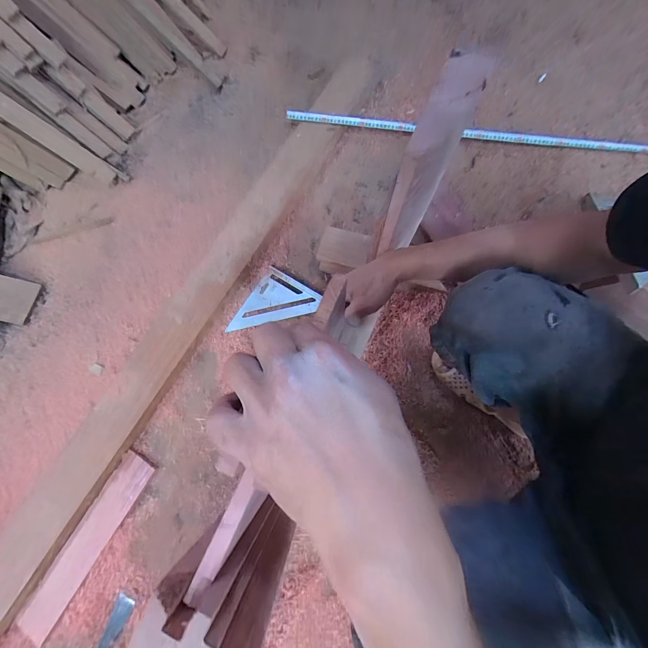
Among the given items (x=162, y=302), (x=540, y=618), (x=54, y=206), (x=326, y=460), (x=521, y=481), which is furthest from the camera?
(x=54, y=206)

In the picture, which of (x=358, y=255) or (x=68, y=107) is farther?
(x=68, y=107)

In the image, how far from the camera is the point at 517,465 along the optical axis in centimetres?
61.2

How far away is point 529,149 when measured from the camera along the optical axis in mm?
758

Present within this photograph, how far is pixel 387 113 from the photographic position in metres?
0.836

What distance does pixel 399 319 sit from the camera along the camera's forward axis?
67.9 cm

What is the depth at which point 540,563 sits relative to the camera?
316mm

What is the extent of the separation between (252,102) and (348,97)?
0.275 metres

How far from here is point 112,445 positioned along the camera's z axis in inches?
25.70

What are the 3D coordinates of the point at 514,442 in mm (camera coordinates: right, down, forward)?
(384, 236, 622)

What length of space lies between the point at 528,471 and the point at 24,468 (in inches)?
41.40

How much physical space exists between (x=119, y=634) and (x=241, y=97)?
129.2 cm

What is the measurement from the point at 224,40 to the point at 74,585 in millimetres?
1423

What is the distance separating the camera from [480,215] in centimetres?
73.4

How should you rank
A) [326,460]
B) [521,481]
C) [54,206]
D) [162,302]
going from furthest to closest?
[54,206]
[162,302]
[521,481]
[326,460]

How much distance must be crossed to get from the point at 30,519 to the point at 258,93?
1.171 m

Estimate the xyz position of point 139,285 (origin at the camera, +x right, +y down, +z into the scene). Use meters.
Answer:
(-0.453, -0.095, 0.763)

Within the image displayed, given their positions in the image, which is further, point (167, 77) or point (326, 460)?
point (167, 77)

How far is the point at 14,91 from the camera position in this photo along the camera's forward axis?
0.718 meters

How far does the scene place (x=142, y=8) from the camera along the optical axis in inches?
30.10

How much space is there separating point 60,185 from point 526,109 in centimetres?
128.5

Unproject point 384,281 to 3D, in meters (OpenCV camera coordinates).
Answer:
(0.078, -0.055, 0.394)

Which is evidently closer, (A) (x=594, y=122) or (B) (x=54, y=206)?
(A) (x=594, y=122)
